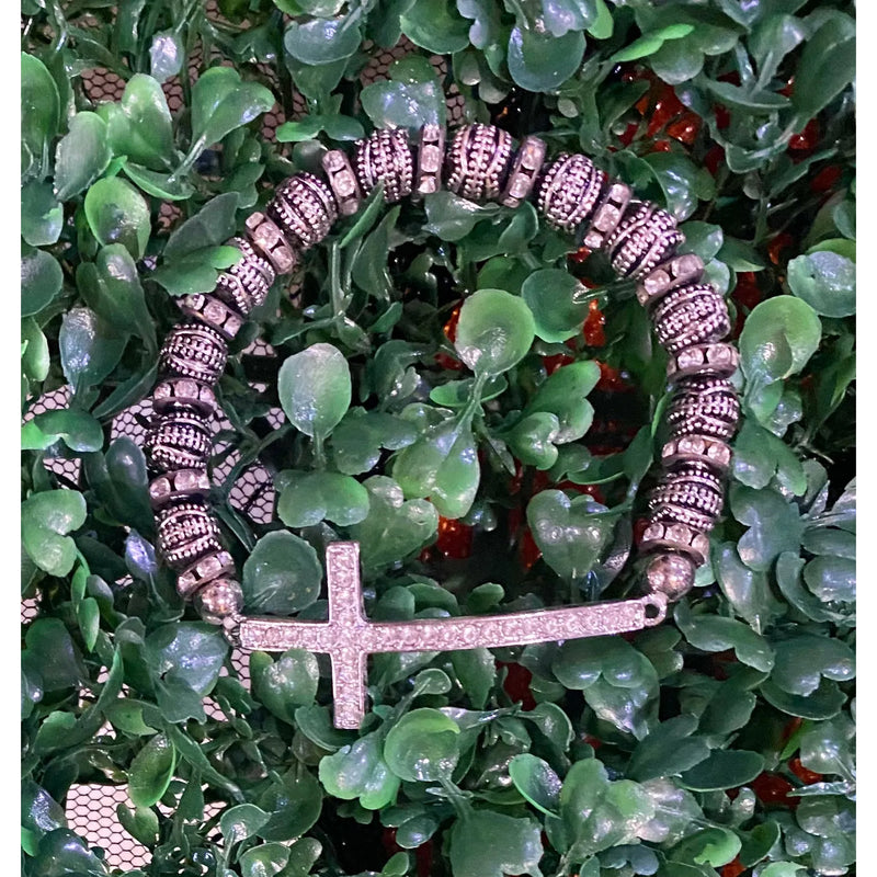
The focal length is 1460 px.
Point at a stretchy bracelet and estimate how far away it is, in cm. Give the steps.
Location: (475, 181)
Opposite edges: (150, 457), (720, 304)
Span in pixels = √((720 − 150)² + (457 − 304)²) = 590 px
Actual span ≈ 6.9 cm
Depth = focal length × actual span / span in pixels = 1460 × 6.9 / 590 = 17.1 cm
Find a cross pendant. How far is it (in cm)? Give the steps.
Location: (423, 634)
Opposite edges: (242, 640), (663, 614)
Span in pixels = √((663 − 242)² + (640 − 614)²) = 422 px
Actual span ≈ 4.9 cm
Depth = focal length × actual span / span in pixels = 1460 × 4.9 / 422 = 17.0 cm
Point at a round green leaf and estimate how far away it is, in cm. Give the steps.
Location: (315, 389)
Opposite edges: (312, 436), (318, 343)
Span in pixels = √((318 − 312)² + (436 − 343)²) = 93 px
Actual span ≈ 1.1 cm
Depth = focal length × actual span / span in pixels = 1460 × 1.1 / 93 = 17.3 cm
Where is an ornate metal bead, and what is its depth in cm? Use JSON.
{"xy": [691, 317], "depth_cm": 16.9}
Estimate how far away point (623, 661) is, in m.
0.170
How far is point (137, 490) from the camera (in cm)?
17.2
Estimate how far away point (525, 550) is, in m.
0.187
